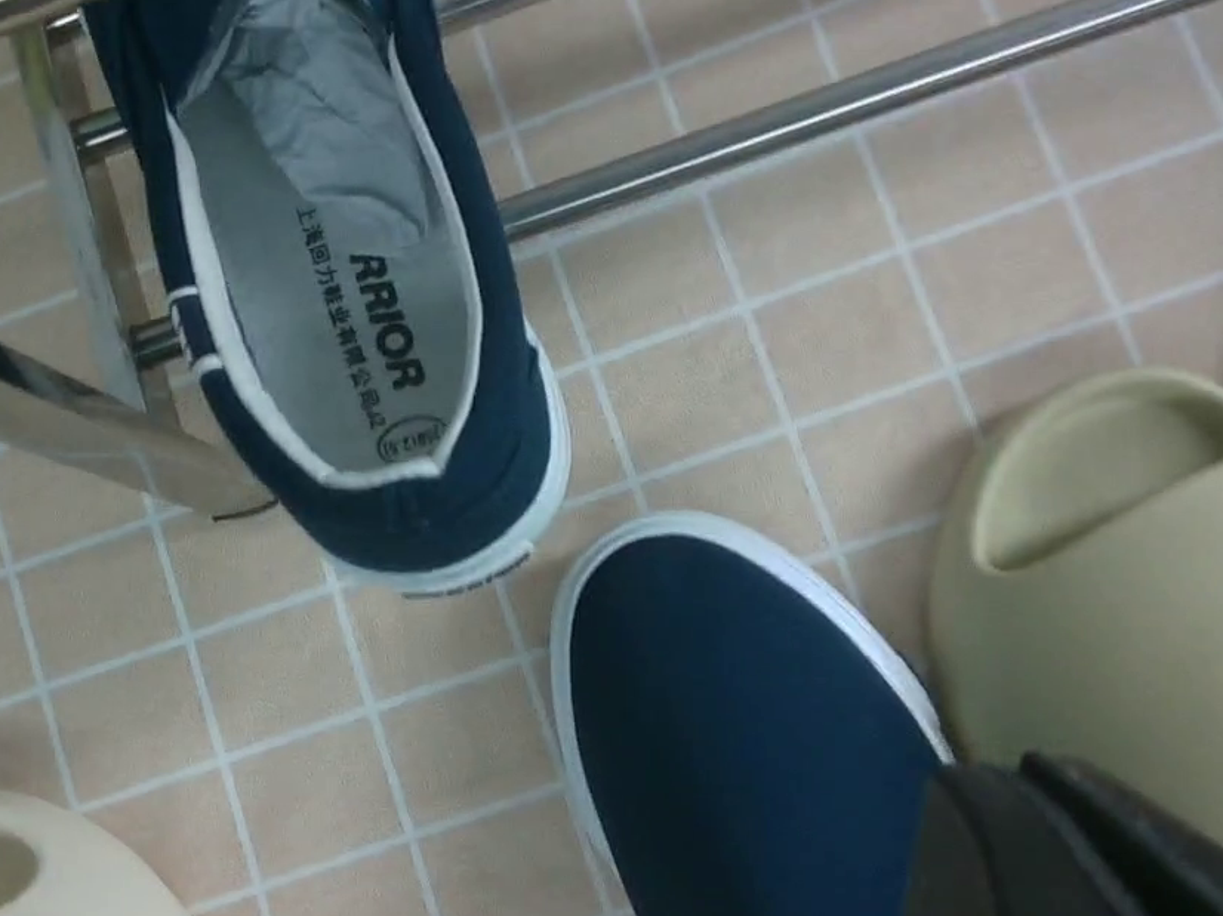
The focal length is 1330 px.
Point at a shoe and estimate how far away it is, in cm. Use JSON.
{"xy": [370, 370], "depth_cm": 29.2}
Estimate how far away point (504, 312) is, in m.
0.254
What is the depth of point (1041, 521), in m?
0.348
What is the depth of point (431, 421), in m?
0.287
